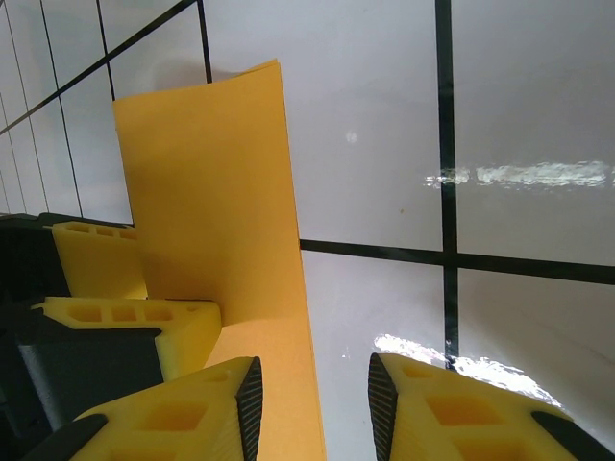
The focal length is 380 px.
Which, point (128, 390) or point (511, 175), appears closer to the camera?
point (511, 175)

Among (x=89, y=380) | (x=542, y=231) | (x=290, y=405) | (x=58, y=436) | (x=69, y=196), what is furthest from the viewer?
(x=69, y=196)

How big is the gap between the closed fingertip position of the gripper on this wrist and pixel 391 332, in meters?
0.035

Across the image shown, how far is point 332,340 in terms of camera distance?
0.136 m

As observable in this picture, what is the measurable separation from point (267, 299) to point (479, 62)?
0.109m

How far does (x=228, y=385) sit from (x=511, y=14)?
9.8 centimetres

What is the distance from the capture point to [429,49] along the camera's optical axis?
0.310 feet

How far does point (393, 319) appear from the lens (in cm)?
11.7

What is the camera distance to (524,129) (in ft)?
0.274

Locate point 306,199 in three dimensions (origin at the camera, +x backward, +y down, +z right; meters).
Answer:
(-0.132, -0.012, 0.000)

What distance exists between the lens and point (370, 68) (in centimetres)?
10.6

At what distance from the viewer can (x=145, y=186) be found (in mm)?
166

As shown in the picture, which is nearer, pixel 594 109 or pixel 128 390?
pixel 594 109

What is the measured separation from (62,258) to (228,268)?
0.266 feet

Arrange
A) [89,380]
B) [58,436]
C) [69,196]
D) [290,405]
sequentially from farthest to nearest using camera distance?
[69,196] → [290,405] → [89,380] → [58,436]

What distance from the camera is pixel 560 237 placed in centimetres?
8.3

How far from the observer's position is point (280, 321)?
0.152 meters

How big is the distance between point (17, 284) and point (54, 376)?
84 millimetres

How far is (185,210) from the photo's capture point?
0.532 feet

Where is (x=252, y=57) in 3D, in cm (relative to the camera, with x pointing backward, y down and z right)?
(-13.7, -6.5, -2.0)

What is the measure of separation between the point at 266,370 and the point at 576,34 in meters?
0.150

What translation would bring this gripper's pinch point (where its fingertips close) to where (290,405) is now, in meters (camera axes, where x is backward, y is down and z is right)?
(-0.066, 0.038, -0.009)

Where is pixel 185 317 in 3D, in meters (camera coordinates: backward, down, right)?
(-0.140, 0.031, -0.045)

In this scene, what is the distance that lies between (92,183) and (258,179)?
0.187 m

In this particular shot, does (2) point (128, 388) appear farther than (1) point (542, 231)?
Yes

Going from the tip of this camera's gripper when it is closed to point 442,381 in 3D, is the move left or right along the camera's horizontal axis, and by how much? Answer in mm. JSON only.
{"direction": "right", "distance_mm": 24}

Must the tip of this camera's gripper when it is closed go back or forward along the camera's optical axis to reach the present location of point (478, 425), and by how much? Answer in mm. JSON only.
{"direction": "back", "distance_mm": 34}
